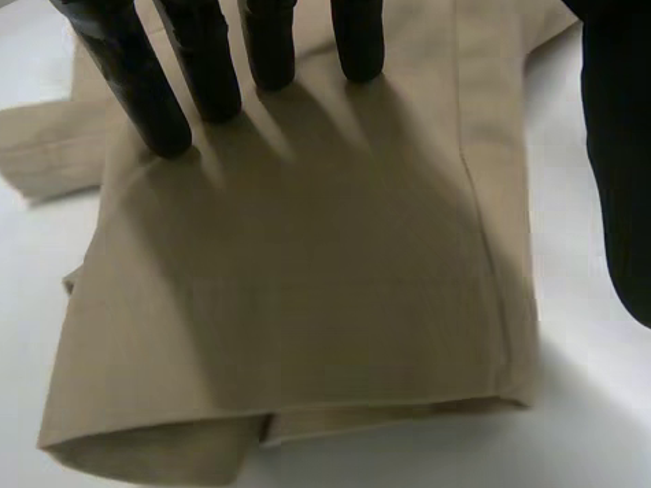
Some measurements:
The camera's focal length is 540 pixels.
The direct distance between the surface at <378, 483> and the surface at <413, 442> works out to 1.5 cm.
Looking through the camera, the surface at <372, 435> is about 15.6 cm away.
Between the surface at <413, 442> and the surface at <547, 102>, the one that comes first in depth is the surface at <413, 442>.
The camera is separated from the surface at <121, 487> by 17.4 cm.
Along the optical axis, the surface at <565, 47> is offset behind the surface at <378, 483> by 10.0 cm.
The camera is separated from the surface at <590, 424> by 13.8 cm.
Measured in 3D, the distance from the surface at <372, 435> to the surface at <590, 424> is 6.1 cm.
